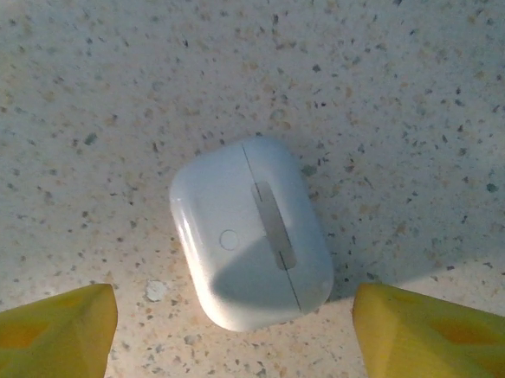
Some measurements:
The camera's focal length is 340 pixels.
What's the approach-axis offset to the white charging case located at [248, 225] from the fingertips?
0.017 metres
